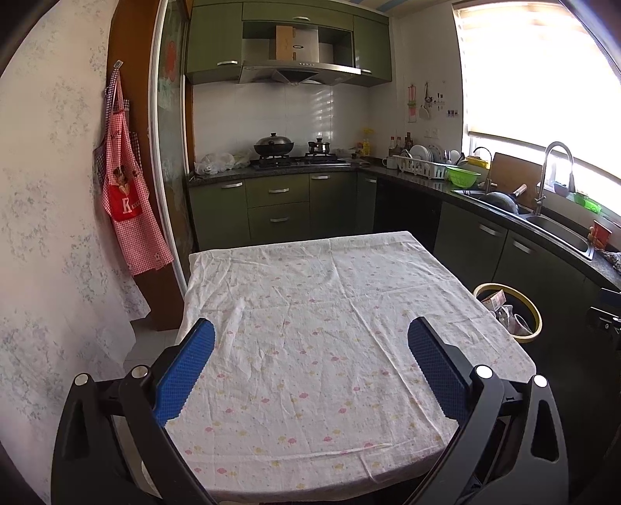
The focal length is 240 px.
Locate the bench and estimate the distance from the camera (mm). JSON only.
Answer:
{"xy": [311, 330], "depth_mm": 379}

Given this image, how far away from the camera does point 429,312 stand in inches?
15.90

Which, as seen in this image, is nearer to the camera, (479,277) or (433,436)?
(433,436)

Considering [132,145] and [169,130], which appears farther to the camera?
[169,130]

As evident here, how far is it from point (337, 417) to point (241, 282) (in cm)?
34.8

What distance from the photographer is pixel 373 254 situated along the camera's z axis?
0.613m

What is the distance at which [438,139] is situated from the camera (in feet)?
4.850

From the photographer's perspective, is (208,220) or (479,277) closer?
(479,277)

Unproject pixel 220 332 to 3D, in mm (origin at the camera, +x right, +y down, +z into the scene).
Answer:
(-148, 128, 369)

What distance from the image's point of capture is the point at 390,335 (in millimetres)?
363

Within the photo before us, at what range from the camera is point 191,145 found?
167.2cm

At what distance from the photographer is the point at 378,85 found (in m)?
1.822

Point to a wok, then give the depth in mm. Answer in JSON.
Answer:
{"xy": [273, 146], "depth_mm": 1640}

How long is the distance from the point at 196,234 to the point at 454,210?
1.683m

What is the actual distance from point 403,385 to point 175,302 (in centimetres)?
122.5

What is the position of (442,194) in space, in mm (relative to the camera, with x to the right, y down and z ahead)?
(662, -308, 1022)

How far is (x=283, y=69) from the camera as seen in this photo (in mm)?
1398

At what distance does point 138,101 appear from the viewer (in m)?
0.683

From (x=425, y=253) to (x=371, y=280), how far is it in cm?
21.8

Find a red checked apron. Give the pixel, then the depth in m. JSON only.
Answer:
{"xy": [126, 195], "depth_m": 0.792}
